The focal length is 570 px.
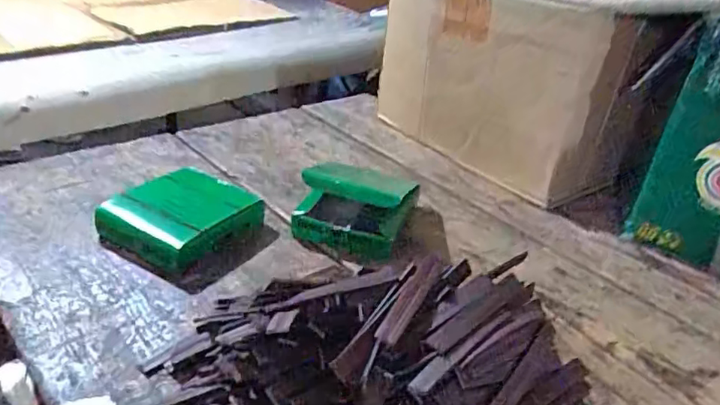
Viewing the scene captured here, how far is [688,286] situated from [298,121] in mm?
573

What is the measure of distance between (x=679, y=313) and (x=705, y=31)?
0.276 m

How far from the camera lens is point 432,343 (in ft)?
1.128

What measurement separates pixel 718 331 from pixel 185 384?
48.7cm

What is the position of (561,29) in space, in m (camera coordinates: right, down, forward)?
(0.223, -0.191, 0.640)

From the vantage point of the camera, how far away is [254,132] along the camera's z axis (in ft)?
2.863

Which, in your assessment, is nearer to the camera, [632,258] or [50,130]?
[632,258]

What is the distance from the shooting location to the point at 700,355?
0.514 metres

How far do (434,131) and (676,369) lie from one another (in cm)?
46.4

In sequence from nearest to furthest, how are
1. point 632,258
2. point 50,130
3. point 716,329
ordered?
point 716,329
point 632,258
point 50,130

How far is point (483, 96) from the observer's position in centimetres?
79.3

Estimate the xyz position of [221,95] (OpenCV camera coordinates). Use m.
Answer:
(-0.272, -0.210, 1.126)

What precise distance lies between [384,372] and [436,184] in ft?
1.425

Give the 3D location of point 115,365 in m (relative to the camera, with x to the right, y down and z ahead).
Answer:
(-0.190, 0.127, 0.443)

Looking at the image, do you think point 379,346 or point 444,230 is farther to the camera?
point 444,230

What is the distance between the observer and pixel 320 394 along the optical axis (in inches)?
13.59

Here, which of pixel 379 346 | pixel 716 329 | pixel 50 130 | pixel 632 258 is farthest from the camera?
pixel 50 130

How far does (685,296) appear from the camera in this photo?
59.1 centimetres

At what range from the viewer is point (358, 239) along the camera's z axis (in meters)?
0.600

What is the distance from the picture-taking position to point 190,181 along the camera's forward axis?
637 mm

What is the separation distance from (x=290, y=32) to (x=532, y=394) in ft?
4.318

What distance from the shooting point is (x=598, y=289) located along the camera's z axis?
58.8 cm
